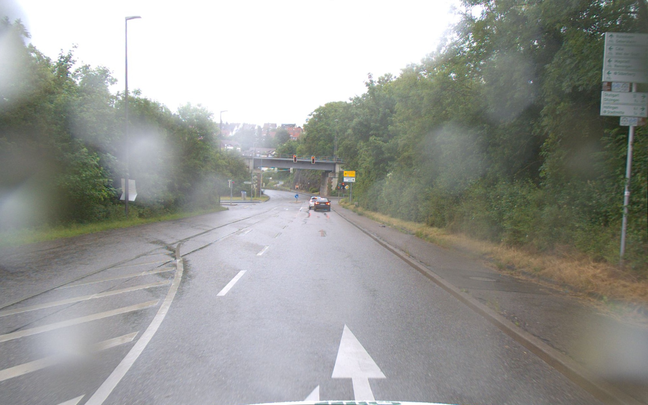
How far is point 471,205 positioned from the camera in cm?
1929

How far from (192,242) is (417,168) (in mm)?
19459

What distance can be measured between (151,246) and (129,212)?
1324 centimetres

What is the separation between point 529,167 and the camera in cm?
1741

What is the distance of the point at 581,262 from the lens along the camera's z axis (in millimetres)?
10849

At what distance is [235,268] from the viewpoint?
11.5 meters

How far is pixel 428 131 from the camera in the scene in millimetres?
32066

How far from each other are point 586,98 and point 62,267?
12.1 meters

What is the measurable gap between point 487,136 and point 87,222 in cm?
1747

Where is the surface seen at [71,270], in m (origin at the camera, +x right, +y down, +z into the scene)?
(-5.07, 1.34, 10.71)

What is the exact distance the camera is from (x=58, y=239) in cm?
1824

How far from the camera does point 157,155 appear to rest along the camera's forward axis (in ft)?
123

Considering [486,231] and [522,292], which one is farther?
[486,231]

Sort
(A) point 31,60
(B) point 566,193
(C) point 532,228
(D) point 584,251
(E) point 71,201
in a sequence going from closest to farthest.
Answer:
(D) point 584,251, (B) point 566,193, (C) point 532,228, (A) point 31,60, (E) point 71,201

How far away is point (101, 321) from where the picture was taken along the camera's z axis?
659 cm

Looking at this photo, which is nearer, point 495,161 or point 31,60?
point 495,161

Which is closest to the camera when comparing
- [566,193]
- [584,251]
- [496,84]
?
[584,251]

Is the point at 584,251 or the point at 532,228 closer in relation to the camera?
the point at 584,251

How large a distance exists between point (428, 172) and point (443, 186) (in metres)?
7.22

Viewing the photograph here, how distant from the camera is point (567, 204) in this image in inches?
477

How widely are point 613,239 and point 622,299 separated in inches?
106

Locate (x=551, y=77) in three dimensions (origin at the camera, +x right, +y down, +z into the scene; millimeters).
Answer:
(5189, -2714, 12690)

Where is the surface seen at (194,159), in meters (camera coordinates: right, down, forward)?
(-10.56, -2.99, 42.56)
